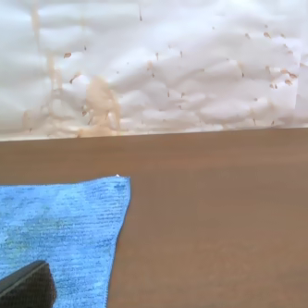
* **the cloth @ column 2, row 245 left/right of gripper:** left
* **the cloth @ column 2, row 245 ahead of fingertips along the gripper's pointing direction:** 181 mm
